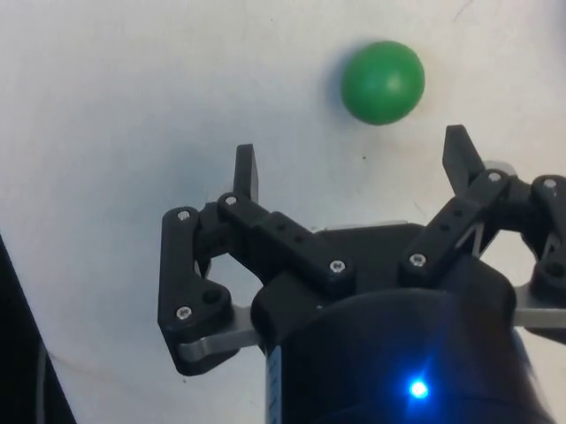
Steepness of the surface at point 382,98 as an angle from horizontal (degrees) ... 7
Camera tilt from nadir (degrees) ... 37
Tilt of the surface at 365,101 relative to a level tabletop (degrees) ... 28
